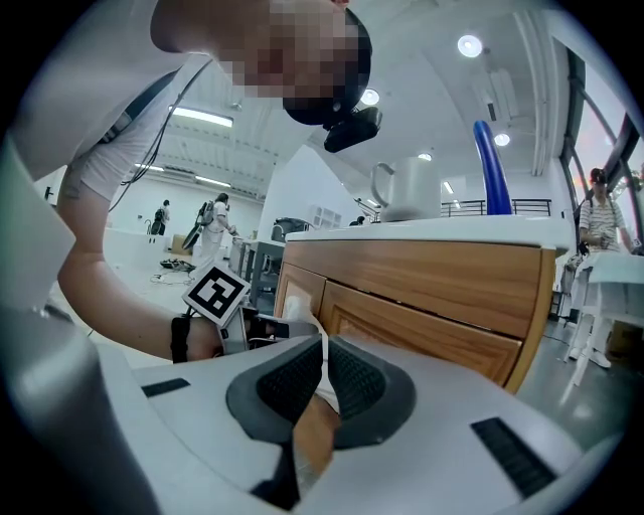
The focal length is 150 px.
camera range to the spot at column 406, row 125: 336 centimeters
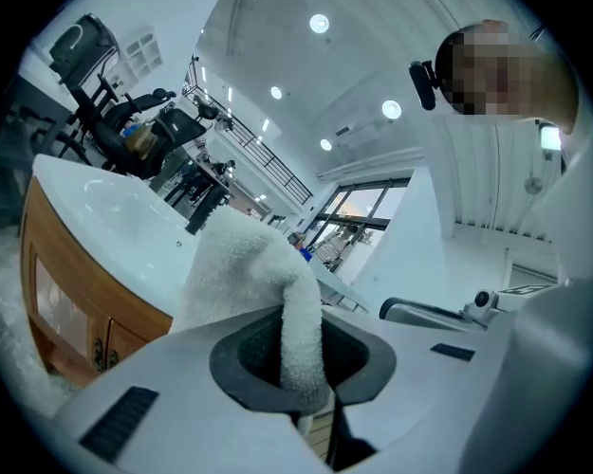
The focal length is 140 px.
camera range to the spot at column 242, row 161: 546 centimeters
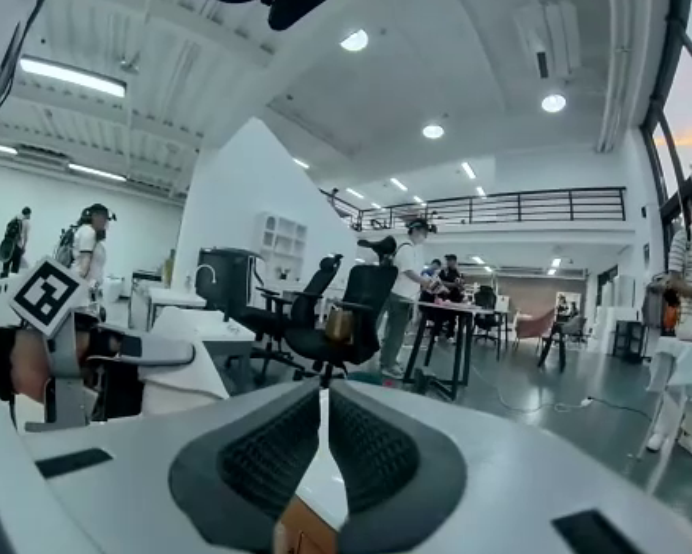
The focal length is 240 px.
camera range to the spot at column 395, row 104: 440 centimeters
